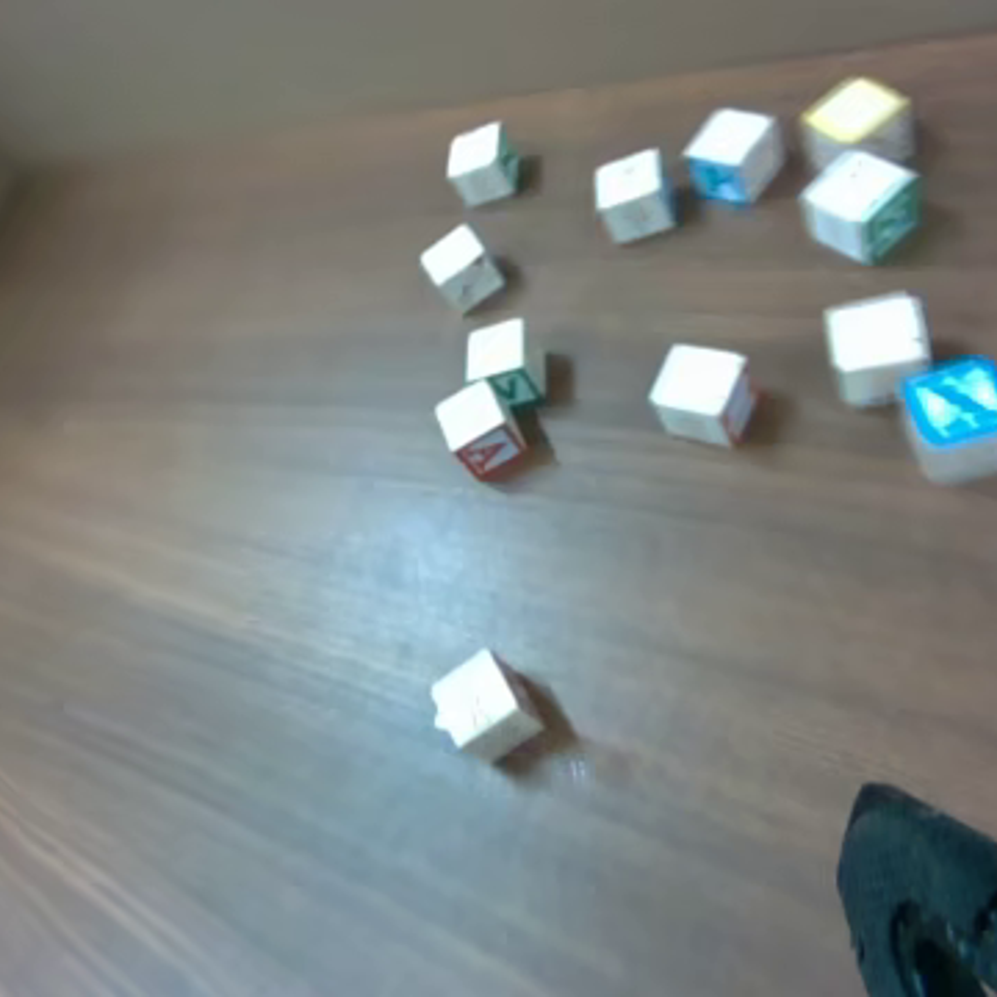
Lining the jaws up with the horse cube at [865, 195] requires a translation of 0.192 metres to the right and 0.030 metres up.
Pointing the fingers straight at the pale cube at [635, 209] calls for a shift of 0.112 metres to the right and 0.015 metres up.
Counting only the direction the gripper points, the horse cube at [865, 195] is ahead of the jaw tips by 0.328 metres.
The axial distance from the jaws to the pale cube at [635, 209] is 0.403 metres.
